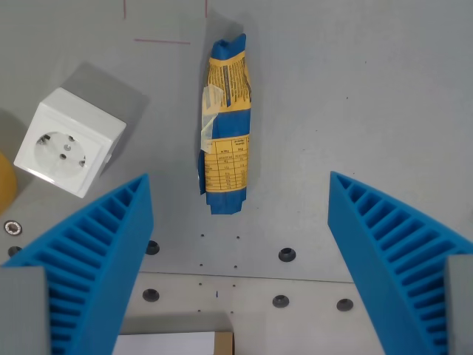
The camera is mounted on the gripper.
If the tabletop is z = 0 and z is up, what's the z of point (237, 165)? It's 0.028 m up.
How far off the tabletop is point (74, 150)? Its height is 0.036 m.
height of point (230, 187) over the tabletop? Its height is 0.031 m.
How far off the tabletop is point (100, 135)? Its height is 0.045 m.
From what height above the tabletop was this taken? The camera is at 0.385 m.
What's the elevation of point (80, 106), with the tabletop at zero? Its height is 0.016 m.
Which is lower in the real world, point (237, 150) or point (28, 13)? Point (28, 13) is lower.
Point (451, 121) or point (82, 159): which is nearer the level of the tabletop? It's point (451, 121).
